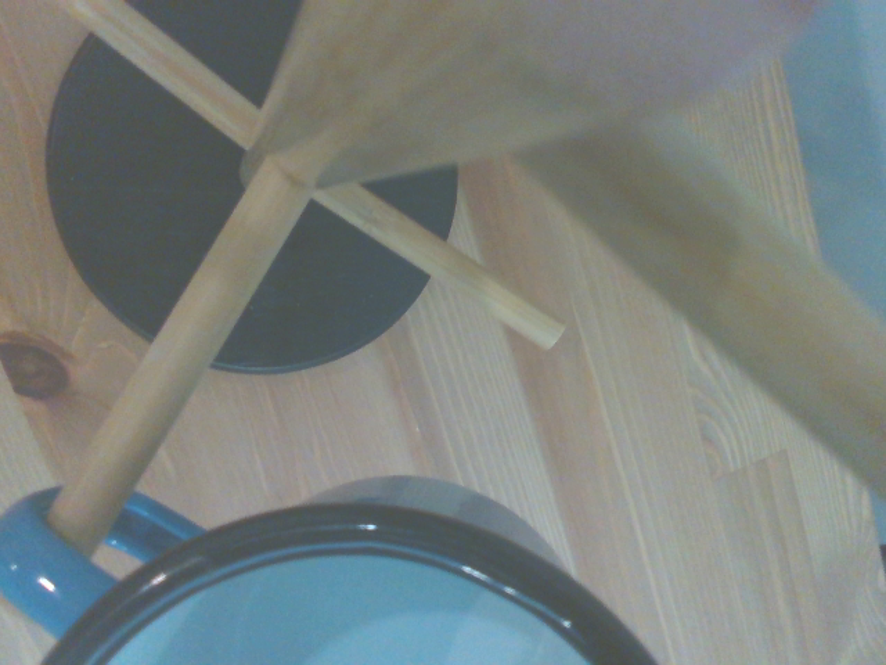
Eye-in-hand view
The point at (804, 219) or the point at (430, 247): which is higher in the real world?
point at (430, 247)
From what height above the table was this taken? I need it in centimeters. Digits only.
35.7
